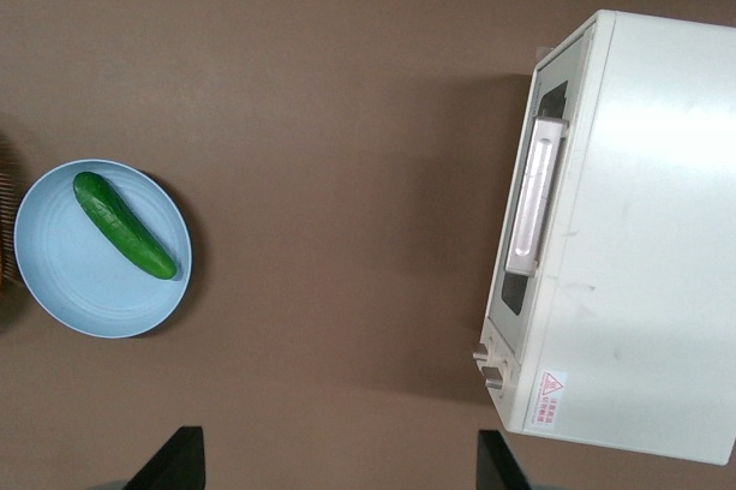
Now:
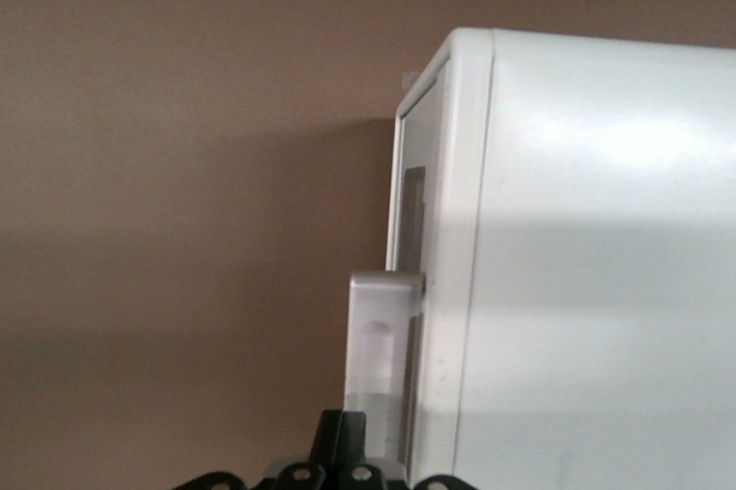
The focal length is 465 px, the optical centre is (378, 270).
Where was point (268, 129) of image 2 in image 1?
[451, 74]
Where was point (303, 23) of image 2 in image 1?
[481, 13]
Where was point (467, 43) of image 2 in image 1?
[604, 16]
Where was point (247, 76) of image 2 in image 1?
[444, 41]
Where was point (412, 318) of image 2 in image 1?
[562, 137]
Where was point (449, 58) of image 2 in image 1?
[595, 22]
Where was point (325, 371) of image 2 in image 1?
[463, 232]
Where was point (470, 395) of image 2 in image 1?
[586, 167]
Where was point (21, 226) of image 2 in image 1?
[299, 119]
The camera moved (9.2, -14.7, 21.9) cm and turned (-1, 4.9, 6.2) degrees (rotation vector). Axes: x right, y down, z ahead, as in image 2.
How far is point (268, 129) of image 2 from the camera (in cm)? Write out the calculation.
Same point in image 1: (451, 74)
Lens distortion: small
With the camera's turn undone = (451, 74) rotated by (1, -4.9, -6.2) degrees = (389, 61)
Shift in x = 389 - 268 = 121 px
Pixels from centre = 389 - 378 = 11 px
Depth = (focal length × move right - pixels from centre × move ahead) / shift = (465 × 9.2 - 11 × 21.9) / 121 = (4278 - 240.9) / 121 = 4037.1 / 121 = 33.4 cm
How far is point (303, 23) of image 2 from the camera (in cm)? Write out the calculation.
Same point in image 1: (481, 13)
Lens distortion: small
With the camera's turn undone = (481, 13) rotated by (1, -4.9, -6.2) degrees = (412, -2)
Shift in x = 412 - 303 = 109 px
Pixels from centre = 412 - 378 = 34 px
Depth = (focal length × move right - pixels from centre × move ahead) / shift = (465 × 9.2 - 34 × 21.9) / 109 = (4278 - 744.6) / 109 = 3533.4 / 109 = 32.4 cm
